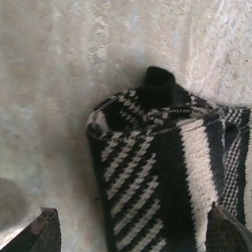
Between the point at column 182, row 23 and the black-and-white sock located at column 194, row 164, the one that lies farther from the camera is the point at column 182, row 23.
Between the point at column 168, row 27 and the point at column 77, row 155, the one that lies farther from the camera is the point at column 168, row 27.
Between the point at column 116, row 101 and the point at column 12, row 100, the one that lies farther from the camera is the point at column 116, row 101.
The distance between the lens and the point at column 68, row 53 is 108 mm.
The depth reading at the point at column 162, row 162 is 103 mm.
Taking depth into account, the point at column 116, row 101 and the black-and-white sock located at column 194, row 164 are 36 mm apart.
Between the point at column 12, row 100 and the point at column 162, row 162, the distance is 52 mm.
